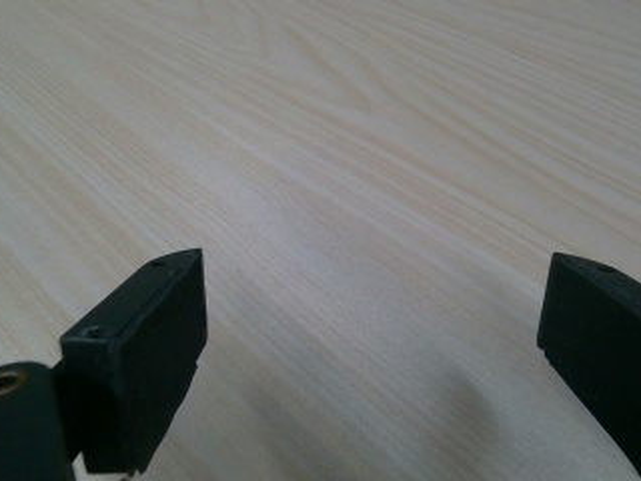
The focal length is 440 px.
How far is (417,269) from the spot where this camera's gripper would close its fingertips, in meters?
0.032

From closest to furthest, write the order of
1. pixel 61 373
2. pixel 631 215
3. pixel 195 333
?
pixel 61 373 < pixel 195 333 < pixel 631 215

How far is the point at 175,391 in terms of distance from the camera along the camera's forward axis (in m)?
0.078

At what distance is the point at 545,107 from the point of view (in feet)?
0.604

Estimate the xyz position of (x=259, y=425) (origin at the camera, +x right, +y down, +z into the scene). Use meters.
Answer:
(-0.015, 0.047, 0.110)

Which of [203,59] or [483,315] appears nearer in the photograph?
[483,315]

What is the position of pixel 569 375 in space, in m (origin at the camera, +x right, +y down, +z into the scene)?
(0.049, 0.027, 0.084)

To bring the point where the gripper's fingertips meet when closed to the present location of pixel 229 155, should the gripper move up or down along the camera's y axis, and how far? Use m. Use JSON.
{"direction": "up", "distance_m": 0.038}

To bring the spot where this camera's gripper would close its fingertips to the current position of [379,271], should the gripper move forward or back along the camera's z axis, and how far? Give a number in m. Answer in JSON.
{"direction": "forward", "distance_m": 0.024}

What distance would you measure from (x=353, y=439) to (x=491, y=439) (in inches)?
1.40

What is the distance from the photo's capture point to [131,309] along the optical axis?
0.222 ft

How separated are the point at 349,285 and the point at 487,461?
5.9 centimetres

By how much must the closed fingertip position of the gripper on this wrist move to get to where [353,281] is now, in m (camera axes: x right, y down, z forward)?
(-0.001, 0.006, 0.022)

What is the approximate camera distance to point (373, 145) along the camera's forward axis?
0.167 meters

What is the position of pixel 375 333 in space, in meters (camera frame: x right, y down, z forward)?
(0.016, 0.027, 0.125)

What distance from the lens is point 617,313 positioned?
72mm

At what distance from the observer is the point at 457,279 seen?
0.445ft

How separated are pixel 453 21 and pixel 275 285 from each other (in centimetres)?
17.2

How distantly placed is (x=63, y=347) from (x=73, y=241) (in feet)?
0.295

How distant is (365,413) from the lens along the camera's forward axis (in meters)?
0.113

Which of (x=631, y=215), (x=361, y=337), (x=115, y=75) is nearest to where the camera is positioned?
(x=361, y=337)

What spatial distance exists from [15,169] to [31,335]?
6.7 centimetres

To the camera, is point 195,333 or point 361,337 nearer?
point 195,333

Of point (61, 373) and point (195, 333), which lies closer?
point (61, 373)

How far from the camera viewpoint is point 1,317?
124 millimetres

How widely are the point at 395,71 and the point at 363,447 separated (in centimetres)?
15.5

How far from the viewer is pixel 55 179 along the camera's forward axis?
15.2cm
